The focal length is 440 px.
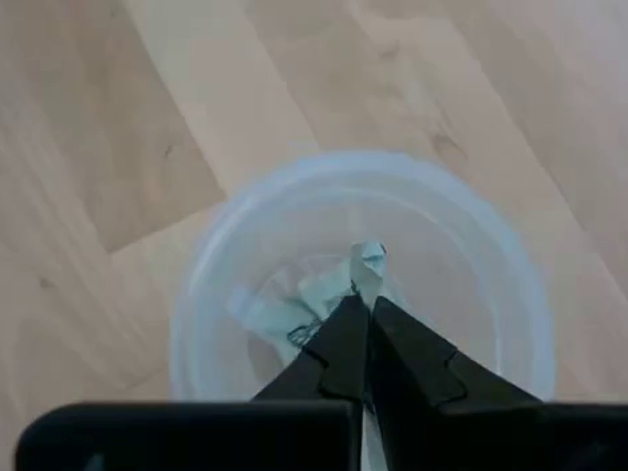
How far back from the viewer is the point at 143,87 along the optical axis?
0.179 metres

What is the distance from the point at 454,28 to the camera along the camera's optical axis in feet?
0.708

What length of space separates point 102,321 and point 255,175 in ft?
0.259

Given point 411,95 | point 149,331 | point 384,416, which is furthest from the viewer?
point 411,95

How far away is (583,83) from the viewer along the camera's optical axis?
222 millimetres

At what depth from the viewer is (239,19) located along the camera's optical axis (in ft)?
0.639

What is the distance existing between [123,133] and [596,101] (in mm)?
229

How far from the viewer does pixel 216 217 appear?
6.74 inches

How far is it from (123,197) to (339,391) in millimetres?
136

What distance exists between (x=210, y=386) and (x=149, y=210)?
0.229ft

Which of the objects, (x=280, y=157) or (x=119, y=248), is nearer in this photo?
(x=119, y=248)

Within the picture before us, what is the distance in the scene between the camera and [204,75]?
18.5cm

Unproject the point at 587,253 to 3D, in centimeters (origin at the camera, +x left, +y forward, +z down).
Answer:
(-12.7, 19.8, 0.8)

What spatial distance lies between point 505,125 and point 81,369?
8.18 inches

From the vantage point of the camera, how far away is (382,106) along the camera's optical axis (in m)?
0.197

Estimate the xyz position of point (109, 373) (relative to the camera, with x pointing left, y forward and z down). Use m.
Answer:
(0.072, 0.151, 0.048)

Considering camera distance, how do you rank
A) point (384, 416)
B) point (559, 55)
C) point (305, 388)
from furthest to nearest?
1. point (559, 55)
2. point (384, 416)
3. point (305, 388)

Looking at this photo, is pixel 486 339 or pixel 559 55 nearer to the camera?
pixel 486 339

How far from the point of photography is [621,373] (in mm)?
186

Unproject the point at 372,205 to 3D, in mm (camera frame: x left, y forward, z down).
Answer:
(-25, 185, -13)

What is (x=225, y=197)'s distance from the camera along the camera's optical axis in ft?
0.570
